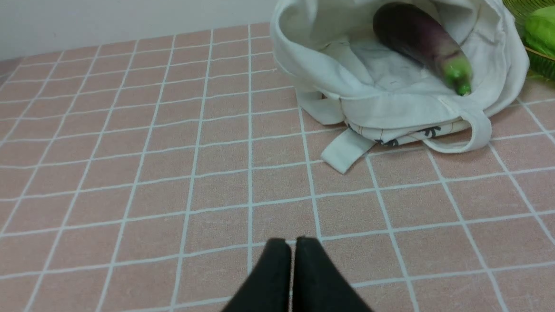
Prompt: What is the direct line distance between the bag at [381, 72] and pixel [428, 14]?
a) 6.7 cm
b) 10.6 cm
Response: a

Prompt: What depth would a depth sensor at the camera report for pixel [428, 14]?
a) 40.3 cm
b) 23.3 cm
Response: a

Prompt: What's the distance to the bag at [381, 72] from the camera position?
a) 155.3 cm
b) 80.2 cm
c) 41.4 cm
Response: c

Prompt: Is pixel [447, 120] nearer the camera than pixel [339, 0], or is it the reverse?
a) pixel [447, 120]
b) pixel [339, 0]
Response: a

